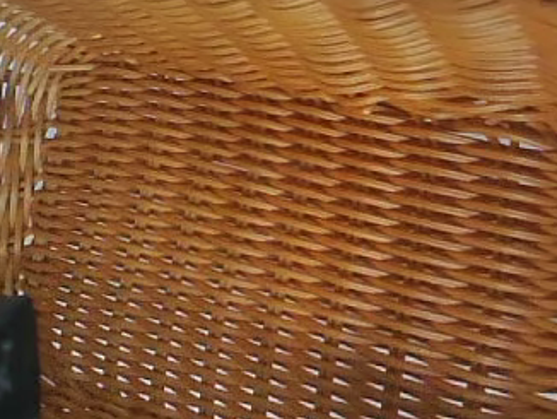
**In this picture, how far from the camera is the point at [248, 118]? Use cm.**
34.6cm or so.

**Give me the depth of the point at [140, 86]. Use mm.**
I'd estimate 369mm.

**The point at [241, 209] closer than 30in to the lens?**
yes

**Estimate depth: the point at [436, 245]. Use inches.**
Around 11.9in.

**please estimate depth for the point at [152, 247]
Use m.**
It's roughly 0.371m from the lens.

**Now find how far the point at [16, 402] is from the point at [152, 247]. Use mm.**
About 256mm.

